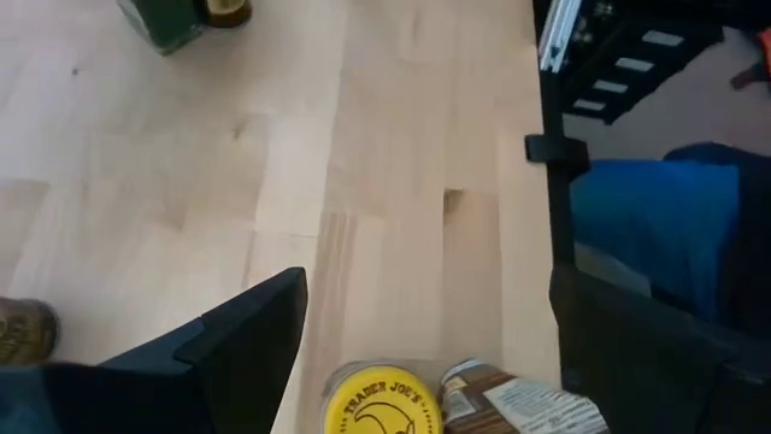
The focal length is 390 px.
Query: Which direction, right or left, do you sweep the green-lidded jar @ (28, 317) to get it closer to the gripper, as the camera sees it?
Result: Right
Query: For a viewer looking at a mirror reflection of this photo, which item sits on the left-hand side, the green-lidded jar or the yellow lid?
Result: The yellow lid
